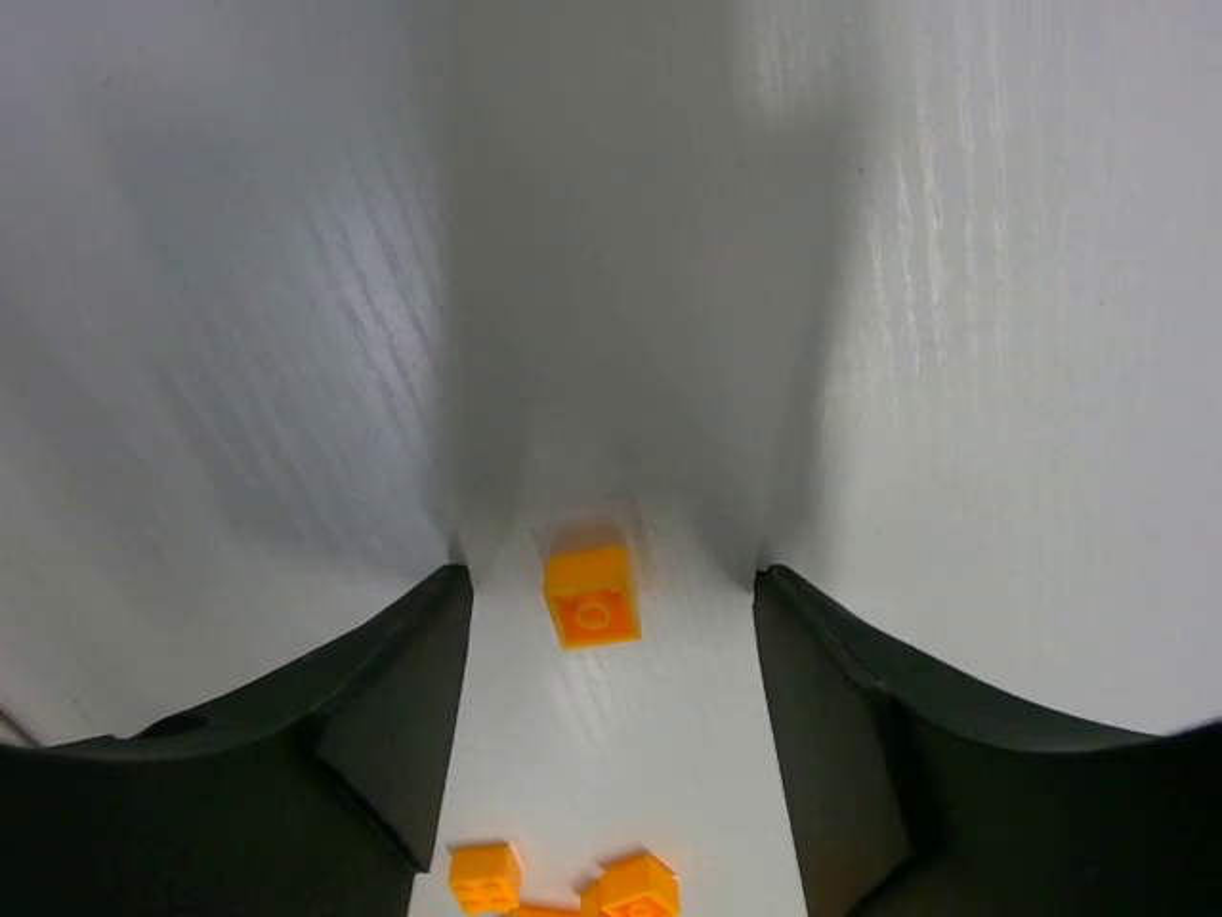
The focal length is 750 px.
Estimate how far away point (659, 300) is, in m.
0.12
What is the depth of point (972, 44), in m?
0.10
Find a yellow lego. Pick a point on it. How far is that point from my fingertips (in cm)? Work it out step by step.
Where the fingertips would meet: at (610, 577), depth: about 14.9 cm
Yellow lego: at (485, 874), depth: about 19.7 cm
Ahead = object depth - fingertip depth = 19.7 - 14.9 = 4.8 cm
Right of the fingertips: about -3.4 cm
Down from the fingertips: about 8.6 cm
Straight-line distance = sqrt(ahead^2 + right^2 + down^2) = sqrt(4.8^2 + (-3.4)^2 + 8.6^2) = 10.4 cm
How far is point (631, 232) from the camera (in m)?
0.11
